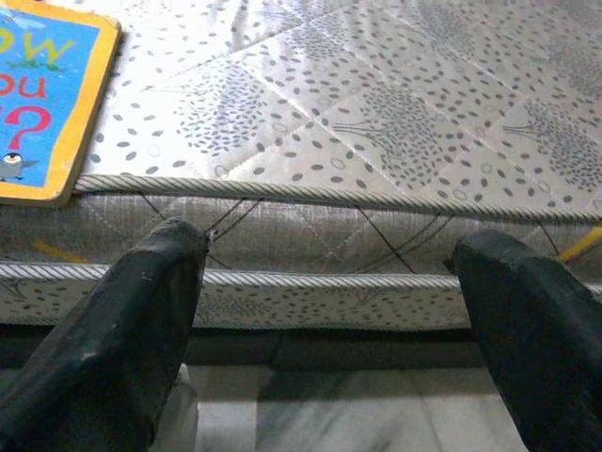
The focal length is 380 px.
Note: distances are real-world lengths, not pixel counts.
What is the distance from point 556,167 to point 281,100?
0.808 feet

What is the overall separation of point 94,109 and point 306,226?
0.170m

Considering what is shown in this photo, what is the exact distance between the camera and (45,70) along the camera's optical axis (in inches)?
10.60

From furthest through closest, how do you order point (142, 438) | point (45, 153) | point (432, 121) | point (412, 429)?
point (412, 429) > point (432, 121) > point (45, 153) > point (142, 438)

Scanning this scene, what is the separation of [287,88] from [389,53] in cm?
12.9

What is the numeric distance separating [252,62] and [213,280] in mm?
191

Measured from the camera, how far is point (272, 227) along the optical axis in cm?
26.6

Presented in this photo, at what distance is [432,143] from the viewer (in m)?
0.319

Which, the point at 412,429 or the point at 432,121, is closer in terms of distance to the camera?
the point at 432,121

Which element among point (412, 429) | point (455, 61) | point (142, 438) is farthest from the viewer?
point (412, 429)

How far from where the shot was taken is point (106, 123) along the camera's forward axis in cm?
26.6

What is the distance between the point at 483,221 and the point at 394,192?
0.241 feet

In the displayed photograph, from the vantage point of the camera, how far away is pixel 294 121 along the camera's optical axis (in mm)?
303

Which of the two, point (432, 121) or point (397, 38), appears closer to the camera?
point (432, 121)

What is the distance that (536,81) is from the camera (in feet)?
1.325

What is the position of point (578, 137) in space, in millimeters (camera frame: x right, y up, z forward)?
(261, 80, 361)

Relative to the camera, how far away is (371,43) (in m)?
0.383

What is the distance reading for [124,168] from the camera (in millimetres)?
250

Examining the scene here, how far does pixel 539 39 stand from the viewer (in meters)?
0.459

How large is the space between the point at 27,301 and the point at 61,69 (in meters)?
0.190

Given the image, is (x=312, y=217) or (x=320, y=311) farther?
(x=320, y=311)

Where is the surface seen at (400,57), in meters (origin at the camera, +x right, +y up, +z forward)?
(0.097, 0.164, 0.380)

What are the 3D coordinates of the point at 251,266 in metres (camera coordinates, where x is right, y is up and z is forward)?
(-0.040, -0.035, 0.289)
